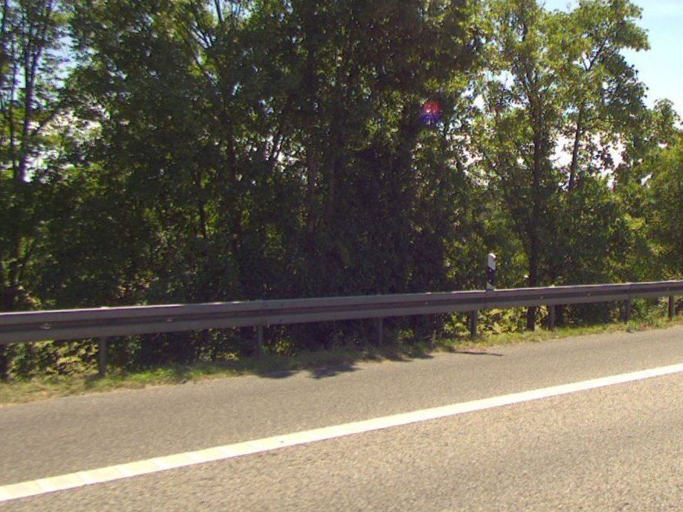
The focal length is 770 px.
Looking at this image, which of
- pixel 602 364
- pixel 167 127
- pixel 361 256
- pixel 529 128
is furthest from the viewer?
pixel 529 128

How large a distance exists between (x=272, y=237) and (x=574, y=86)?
7.83 m

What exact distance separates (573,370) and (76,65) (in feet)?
39.3

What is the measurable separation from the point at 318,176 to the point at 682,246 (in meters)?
13.9

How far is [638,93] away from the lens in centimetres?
1807

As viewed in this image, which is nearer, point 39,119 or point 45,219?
point 45,219

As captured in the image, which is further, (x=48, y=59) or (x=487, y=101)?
(x=487, y=101)

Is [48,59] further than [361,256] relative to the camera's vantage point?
Yes

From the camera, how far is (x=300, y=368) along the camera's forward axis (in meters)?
9.45

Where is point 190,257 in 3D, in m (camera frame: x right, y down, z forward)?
(-2.71, 0.03, 14.45)

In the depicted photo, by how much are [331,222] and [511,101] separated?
7.22m

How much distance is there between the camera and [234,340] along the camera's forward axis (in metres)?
12.8

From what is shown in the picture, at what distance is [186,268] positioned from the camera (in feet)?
47.2

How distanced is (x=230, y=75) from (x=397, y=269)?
5036 millimetres

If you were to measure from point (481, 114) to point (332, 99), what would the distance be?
28.0 feet

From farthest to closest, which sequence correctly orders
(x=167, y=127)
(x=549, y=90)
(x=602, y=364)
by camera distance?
(x=549, y=90), (x=167, y=127), (x=602, y=364)

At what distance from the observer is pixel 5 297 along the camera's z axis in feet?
49.9

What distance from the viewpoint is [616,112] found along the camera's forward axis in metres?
17.7

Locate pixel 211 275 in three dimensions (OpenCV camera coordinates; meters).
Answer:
(-2.08, 0.30, 12.86)

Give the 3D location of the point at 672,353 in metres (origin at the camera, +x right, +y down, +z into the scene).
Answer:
(4.53, 1.29, 10.26)

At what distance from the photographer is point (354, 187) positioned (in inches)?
562

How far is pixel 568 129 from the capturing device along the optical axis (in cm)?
1993

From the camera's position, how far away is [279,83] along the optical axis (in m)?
12.1
